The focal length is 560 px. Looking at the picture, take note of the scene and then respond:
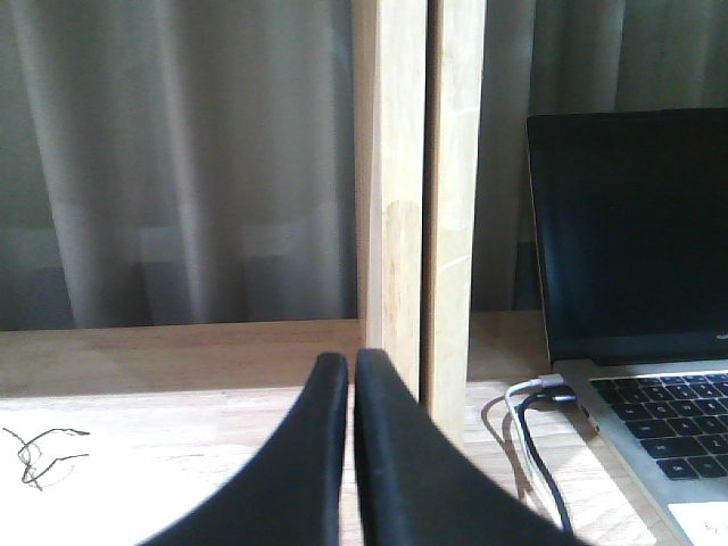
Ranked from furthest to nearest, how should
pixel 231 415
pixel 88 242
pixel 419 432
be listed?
1. pixel 88 242
2. pixel 231 415
3. pixel 419 432

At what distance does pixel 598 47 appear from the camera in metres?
0.579

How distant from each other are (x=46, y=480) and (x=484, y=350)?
14.03 inches

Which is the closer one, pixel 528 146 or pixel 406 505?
pixel 406 505

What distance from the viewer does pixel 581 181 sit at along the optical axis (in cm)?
48.9

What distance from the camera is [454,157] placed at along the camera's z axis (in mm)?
242

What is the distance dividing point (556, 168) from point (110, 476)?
0.418 meters

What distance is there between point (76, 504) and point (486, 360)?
330mm

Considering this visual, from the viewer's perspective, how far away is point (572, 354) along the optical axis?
0.467 meters

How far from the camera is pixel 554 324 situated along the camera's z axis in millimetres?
469

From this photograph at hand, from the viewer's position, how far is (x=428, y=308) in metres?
0.269

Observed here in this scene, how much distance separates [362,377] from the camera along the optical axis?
0.103m

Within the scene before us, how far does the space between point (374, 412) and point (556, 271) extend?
1.383 feet

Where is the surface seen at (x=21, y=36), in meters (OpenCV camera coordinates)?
(-0.314, -0.203, 0.539)

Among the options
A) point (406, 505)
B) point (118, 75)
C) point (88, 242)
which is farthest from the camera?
point (88, 242)

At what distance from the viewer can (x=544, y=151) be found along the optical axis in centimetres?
49.1

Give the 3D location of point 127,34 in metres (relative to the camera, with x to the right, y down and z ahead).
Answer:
(-0.220, -0.212, 0.559)

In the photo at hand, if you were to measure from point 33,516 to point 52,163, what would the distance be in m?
0.367

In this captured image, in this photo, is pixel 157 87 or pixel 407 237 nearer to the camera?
pixel 407 237

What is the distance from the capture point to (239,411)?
17.34 inches

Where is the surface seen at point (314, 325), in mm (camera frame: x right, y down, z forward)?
(-38, 80, 587)

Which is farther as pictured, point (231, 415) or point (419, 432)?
point (231, 415)

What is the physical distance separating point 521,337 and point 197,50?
1.399ft
